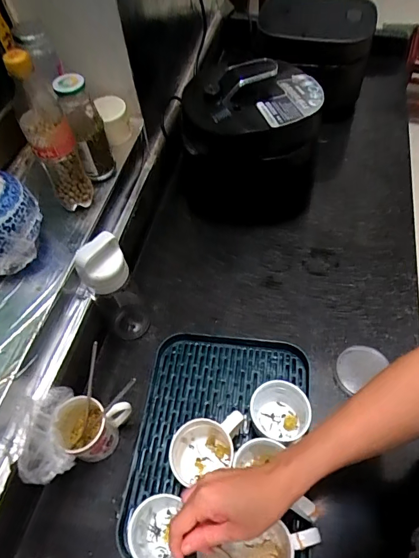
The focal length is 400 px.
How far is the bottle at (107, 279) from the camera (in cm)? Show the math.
Endpoints: (92, 239), (133, 340)
Physical span ≈ 17.6 cm
Span in pixels = √((133 - 92)² + (340 - 239)²) = 109 px
Depth = focal length · physical span / span in pixels = 400 · 17.6 / 109 = 64.6 cm
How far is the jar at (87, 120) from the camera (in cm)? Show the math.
Endpoints: (65, 73), (107, 179)
Physical span ≈ 18.4 cm
Span in pixels = √((107 - 65)² + (179 - 73)²) = 114 px
Depth = focal length · physical span / span in pixels = 400 · 18.4 / 114 = 64.6 cm
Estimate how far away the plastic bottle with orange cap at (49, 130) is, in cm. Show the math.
Endpoints: (7, 51), (86, 208)
Physical span ≈ 25.8 cm
Span in pixels = √((86 - 7)² + (208 - 51)²) = 176 px
Depth = focal length · physical span / span in pixels = 400 · 25.8 / 176 = 58.6 cm
